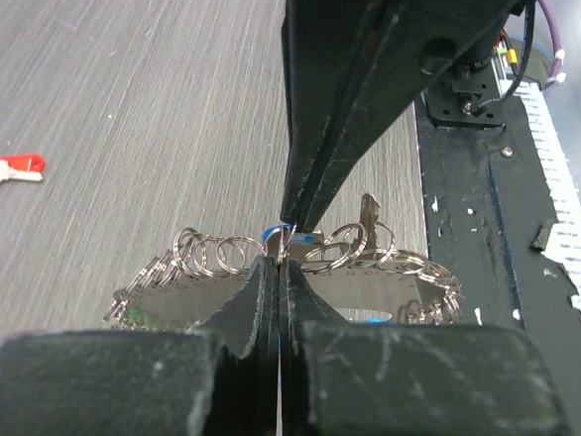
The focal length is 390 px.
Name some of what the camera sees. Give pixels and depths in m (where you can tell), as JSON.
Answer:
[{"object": "key", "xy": [13, 168], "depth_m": 0.327}, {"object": "keyring", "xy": [365, 262]}]

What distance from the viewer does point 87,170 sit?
0.331m

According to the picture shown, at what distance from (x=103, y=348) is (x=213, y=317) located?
5.6 centimetres

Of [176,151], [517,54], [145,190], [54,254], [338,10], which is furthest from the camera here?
[517,54]

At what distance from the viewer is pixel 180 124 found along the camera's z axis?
360 mm

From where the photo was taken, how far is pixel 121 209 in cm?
31.2

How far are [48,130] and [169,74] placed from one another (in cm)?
12.6

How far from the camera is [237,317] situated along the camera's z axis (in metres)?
0.087

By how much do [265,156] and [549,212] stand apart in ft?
0.782

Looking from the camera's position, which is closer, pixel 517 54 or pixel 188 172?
pixel 188 172

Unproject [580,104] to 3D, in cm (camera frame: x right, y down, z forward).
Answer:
(28.3, -11.1, 37.9)

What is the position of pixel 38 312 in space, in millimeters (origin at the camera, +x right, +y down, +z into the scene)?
(-177, 66, 267)

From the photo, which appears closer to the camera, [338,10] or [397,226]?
[338,10]

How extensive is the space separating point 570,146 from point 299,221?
1.090 feet

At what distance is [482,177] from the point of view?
333mm

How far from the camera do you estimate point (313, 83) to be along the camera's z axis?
101mm

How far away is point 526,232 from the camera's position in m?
0.303

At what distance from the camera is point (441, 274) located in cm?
16.8
